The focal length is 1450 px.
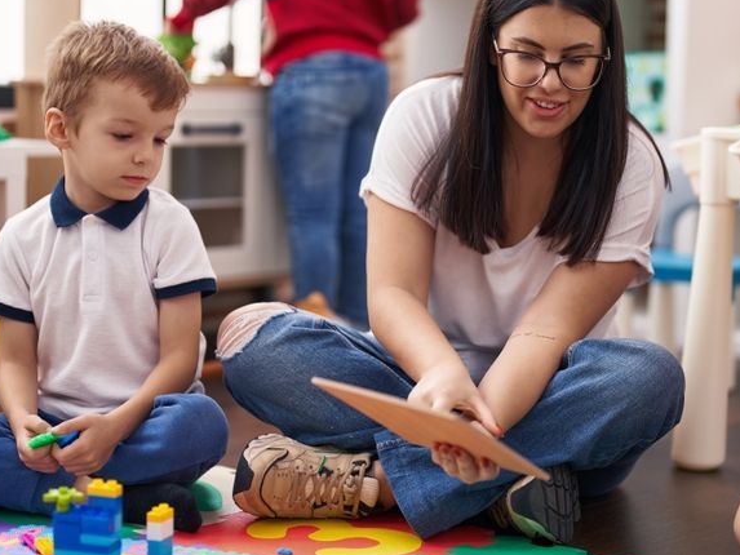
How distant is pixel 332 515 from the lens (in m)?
2.11

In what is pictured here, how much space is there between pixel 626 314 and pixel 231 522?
61.7 inches

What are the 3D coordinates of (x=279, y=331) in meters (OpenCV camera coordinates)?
(-0.13, 0.08, 2.14)

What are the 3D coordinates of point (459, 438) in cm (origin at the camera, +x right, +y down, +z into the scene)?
(10, 18, 160)

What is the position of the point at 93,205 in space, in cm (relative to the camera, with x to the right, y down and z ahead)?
(-41, -11, 215)

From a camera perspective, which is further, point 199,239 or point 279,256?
point 279,256

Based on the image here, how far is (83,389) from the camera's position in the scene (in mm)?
2125

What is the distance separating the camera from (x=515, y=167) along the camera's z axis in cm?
213

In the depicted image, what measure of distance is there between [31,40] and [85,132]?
1.53 meters

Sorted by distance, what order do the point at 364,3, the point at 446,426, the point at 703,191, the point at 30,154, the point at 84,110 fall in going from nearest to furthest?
the point at 446,426, the point at 84,110, the point at 703,191, the point at 30,154, the point at 364,3

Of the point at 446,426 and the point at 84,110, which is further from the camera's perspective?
the point at 84,110

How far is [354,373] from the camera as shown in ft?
6.88

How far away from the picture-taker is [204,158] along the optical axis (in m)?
3.75

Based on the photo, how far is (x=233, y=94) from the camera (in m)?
3.76

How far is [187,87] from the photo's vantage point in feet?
7.00

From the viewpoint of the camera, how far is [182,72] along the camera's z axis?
6.93 feet

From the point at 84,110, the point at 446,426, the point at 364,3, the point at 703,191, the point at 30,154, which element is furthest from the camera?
the point at 364,3

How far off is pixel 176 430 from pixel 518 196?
0.60 m

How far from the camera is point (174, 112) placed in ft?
7.01

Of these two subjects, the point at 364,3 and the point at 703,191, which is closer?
the point at 703,191

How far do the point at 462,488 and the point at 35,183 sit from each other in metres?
1.74

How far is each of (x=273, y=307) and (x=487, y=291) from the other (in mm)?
326

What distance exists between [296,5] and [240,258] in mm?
678
